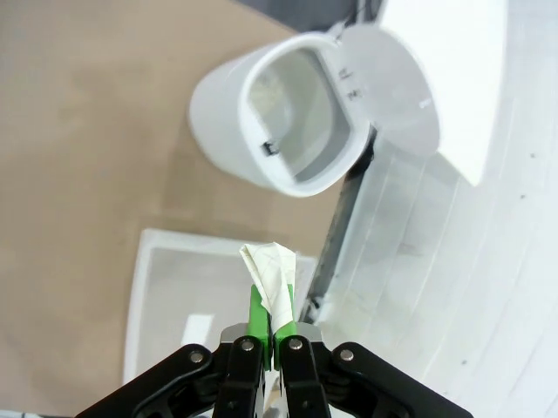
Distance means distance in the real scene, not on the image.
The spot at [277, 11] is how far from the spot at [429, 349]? About 65.1 in
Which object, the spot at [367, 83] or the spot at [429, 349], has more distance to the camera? The spot at [429, 349]
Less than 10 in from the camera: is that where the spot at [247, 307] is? Nope
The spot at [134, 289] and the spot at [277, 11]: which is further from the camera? The spot at [277, 11]
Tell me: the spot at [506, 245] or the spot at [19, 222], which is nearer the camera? The spot at [19, 222]
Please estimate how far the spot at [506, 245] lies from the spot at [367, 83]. About 45.0 in
